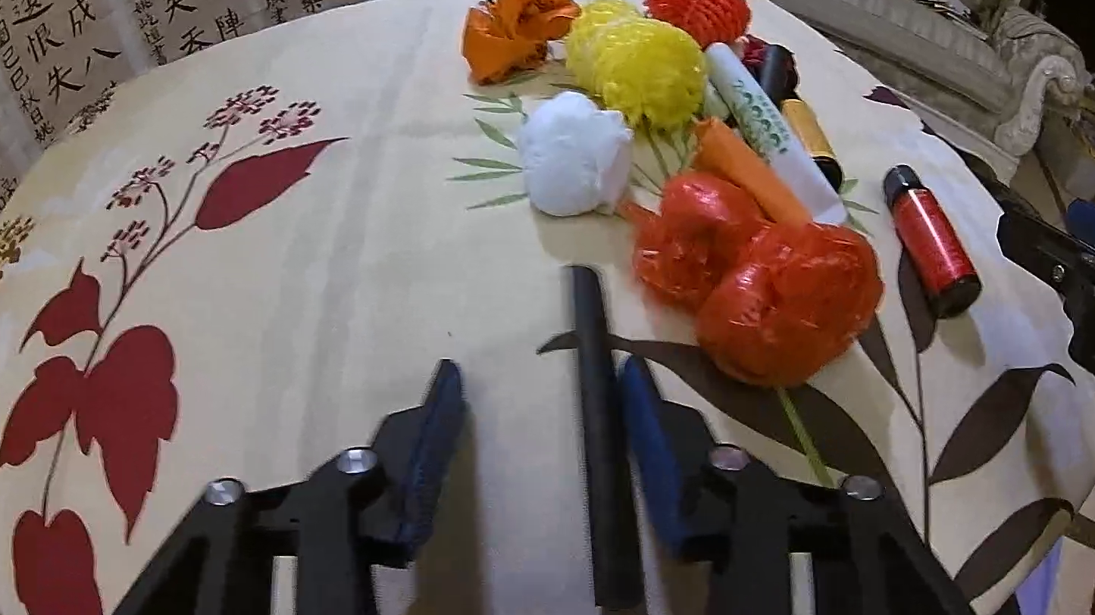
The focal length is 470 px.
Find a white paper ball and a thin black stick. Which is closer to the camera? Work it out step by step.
White paper ball: pixel (577, 165), depth ≈ 15.2 cm
Thin black stick: pixel (603, 430), depth ≈ 11.0 cm
Compare the depths: 11.0 < 15.2
Answer: thin black stick
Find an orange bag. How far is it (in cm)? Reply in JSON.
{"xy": [520, 14], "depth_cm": 23.3}
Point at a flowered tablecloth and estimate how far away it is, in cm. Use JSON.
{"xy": [308, 279], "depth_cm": 15.2}
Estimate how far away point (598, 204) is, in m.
0.161
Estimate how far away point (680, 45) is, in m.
0.176
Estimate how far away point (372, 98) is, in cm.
23.9
